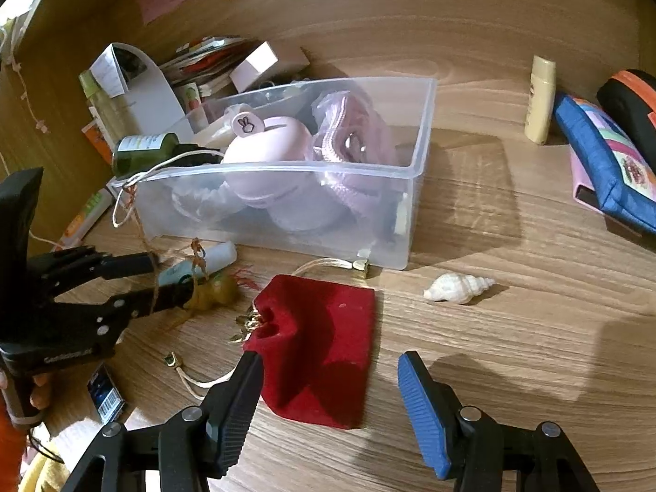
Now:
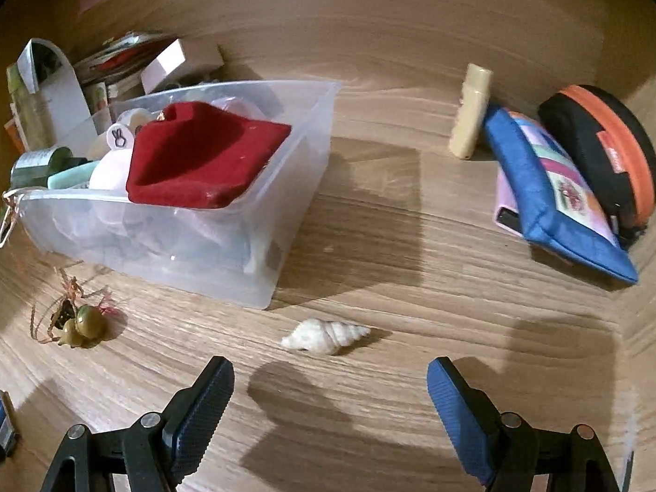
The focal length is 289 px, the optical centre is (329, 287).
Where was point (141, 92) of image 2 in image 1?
[234, 91]
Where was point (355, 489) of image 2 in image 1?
hidden
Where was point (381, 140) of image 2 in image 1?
[467, 129]
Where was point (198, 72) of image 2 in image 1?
[288, 72]
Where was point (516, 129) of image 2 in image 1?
[583, 114]
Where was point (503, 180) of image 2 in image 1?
[577, 160]
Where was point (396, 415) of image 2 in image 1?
[519, 353]
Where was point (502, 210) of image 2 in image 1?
[579, 188]
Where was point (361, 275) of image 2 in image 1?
[477, 241]
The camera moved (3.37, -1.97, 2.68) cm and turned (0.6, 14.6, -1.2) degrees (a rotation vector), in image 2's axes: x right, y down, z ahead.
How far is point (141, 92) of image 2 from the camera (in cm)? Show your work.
In image 1: (234, 91)
Lens distortion: too large to triangulate
Depth by eye ~ 22.5 cm
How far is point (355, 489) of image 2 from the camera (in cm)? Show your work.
In image 1: hidden, so can't triangulate
Depth by eye ~ 9.8 cm
